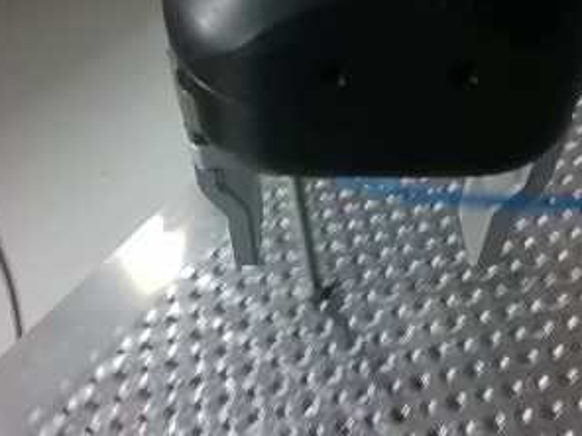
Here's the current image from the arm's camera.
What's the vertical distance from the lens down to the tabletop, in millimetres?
286

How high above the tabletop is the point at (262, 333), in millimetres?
0

